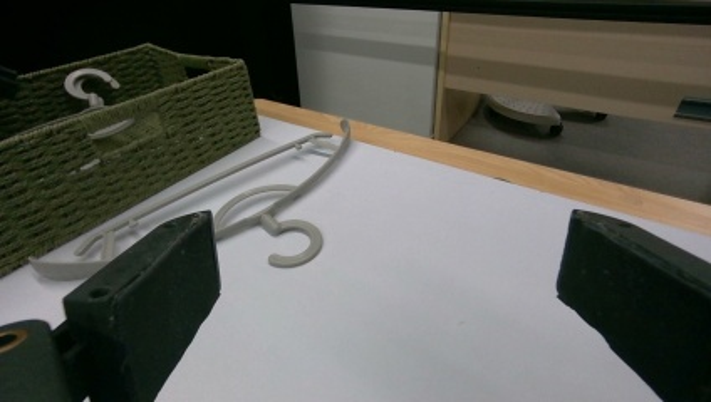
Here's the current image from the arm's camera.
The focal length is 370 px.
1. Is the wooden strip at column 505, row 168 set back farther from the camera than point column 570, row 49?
No
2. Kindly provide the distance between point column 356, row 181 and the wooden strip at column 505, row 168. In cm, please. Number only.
20.7
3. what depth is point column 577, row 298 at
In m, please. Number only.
0.088
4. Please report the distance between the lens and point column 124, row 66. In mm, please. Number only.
623
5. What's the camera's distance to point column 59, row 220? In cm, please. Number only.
38.9
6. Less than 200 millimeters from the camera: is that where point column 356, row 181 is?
No
